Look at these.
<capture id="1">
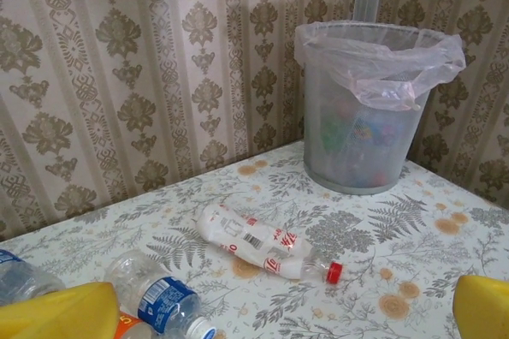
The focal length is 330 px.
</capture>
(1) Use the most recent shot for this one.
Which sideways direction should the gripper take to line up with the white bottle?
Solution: left
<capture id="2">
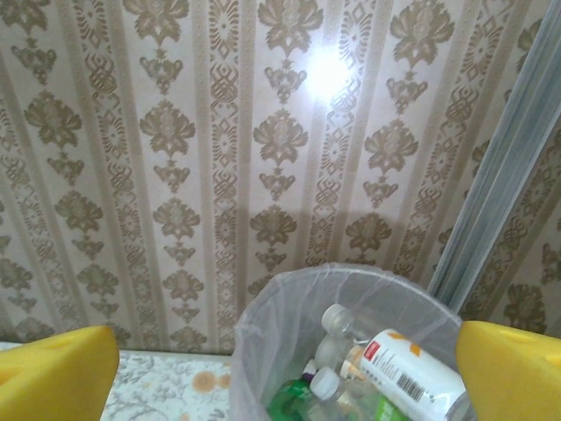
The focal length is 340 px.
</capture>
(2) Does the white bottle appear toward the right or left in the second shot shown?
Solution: right
